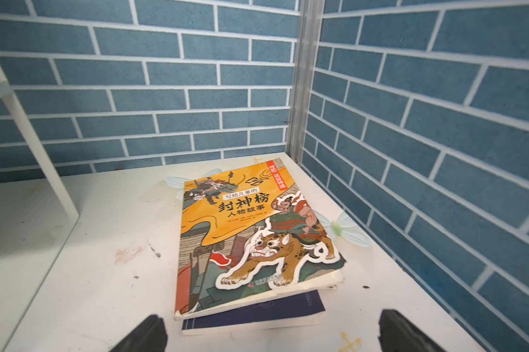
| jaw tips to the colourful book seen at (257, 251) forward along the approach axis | 14.1 centimeters |
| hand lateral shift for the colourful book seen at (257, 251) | 1.1 centimeters left |
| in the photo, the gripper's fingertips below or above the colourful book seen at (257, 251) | below |
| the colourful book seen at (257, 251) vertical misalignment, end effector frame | 8.4 centimeters down |
